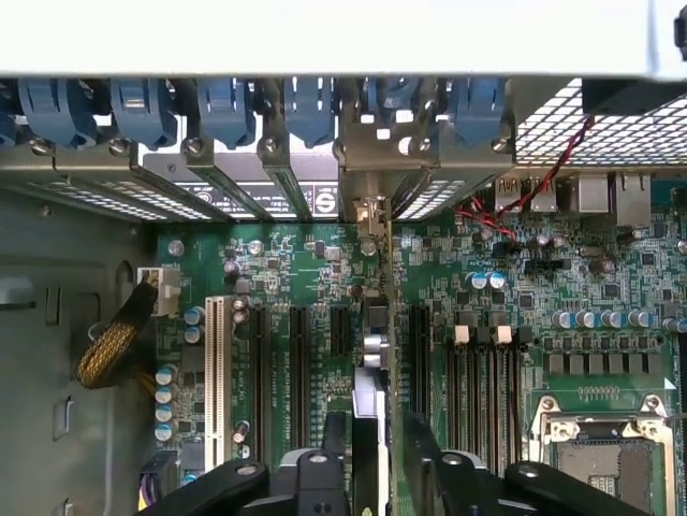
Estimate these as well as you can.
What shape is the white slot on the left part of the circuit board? It is a long, narrow, straight rectangle.
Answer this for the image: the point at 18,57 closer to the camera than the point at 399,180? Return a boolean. True
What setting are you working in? Inside an open metal computer case
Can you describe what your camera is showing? I see the inside of an open computer with a green circuit board, expansion slots, a processor socket, blue clips along the back and my black gripper at the bottom.
